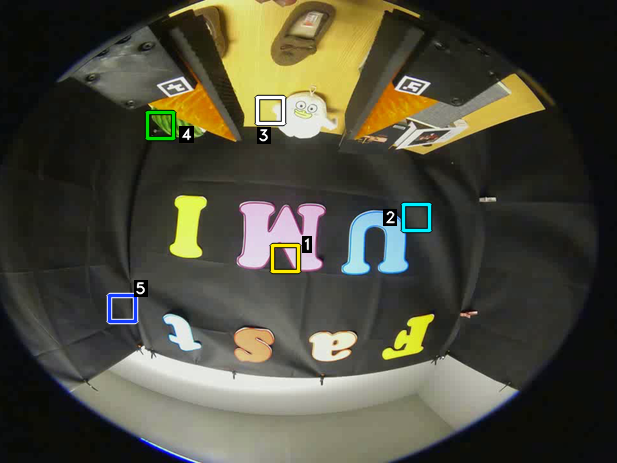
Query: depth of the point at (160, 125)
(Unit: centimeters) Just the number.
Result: 41.2
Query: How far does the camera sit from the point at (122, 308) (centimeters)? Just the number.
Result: 74.3
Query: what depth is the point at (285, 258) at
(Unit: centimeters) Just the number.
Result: 87.5
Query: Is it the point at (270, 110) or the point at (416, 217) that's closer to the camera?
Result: point at (270, 110)
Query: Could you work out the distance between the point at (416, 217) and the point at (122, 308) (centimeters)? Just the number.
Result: 166.0
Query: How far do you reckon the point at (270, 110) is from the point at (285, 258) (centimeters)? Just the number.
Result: 65.5
